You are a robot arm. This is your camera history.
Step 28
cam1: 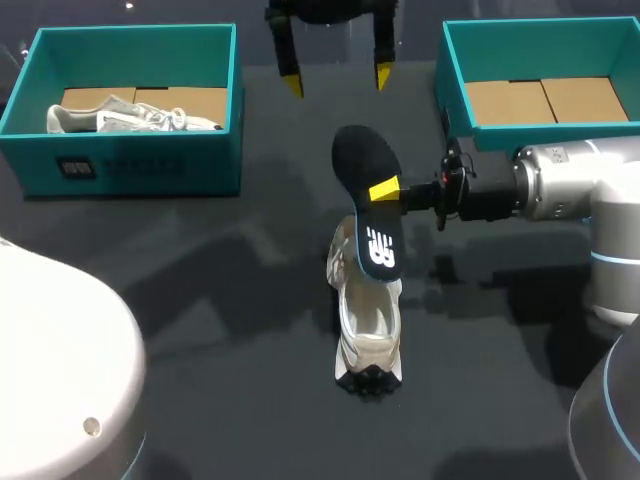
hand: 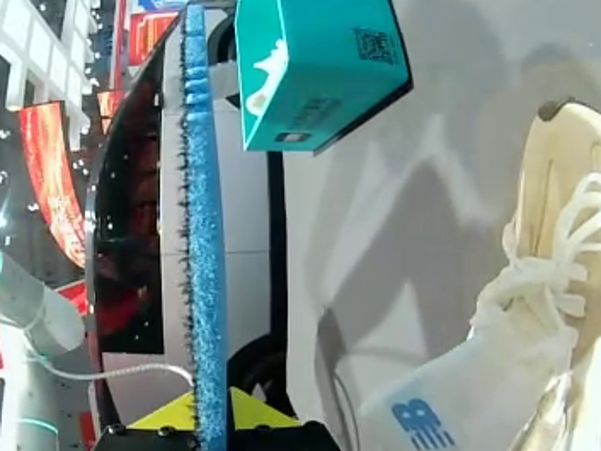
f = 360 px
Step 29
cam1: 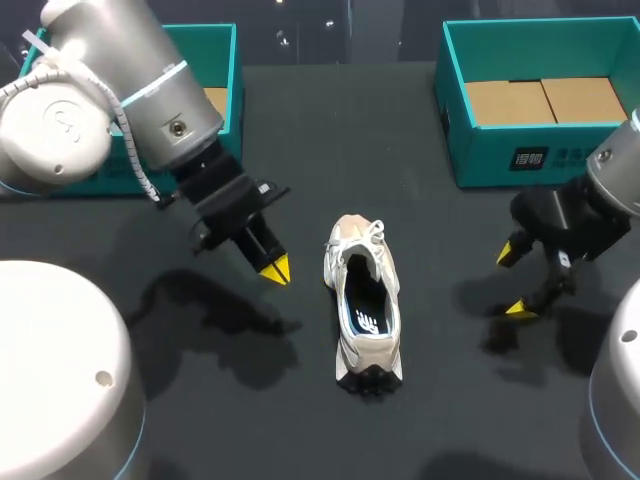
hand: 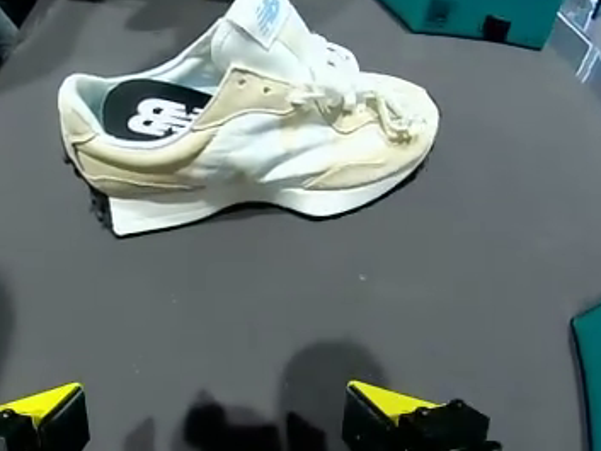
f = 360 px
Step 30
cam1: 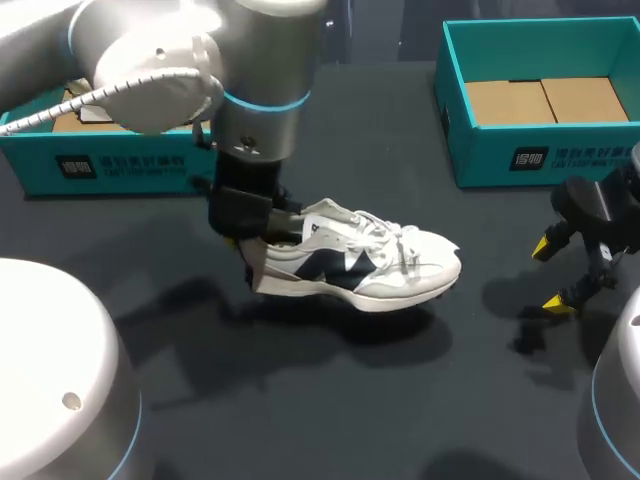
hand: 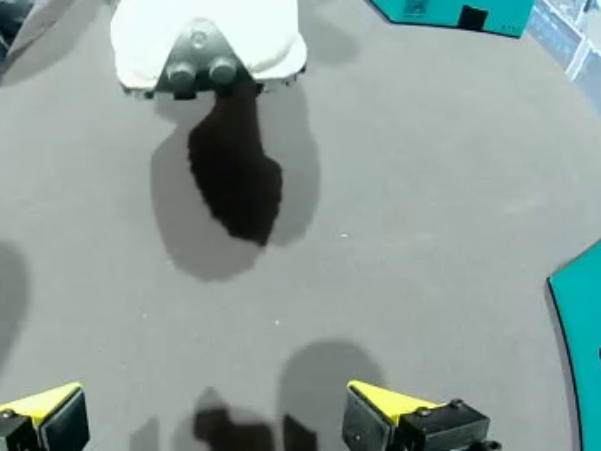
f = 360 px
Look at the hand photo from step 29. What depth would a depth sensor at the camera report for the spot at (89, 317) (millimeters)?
222
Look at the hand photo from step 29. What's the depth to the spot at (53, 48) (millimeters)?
403
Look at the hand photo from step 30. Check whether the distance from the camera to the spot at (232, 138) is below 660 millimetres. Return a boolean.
true
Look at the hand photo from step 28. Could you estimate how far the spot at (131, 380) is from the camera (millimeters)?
2317
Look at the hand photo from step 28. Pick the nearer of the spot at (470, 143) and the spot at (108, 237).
spot at (470, 143)
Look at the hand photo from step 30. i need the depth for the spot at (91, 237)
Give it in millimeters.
270
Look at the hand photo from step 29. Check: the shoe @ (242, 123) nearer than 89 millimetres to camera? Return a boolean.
false
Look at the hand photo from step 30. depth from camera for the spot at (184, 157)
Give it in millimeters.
318
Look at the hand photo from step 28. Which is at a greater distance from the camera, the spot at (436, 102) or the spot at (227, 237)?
spot at (227, 237)
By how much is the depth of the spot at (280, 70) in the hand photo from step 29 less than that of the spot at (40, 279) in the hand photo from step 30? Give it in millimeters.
50
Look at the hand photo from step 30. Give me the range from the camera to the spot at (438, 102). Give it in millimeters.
384
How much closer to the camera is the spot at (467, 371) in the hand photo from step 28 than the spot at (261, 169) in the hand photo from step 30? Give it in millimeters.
188
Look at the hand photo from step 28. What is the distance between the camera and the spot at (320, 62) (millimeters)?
338
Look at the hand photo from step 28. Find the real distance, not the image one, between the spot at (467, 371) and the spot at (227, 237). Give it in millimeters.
2464
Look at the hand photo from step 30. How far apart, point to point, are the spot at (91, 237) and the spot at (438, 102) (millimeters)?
391
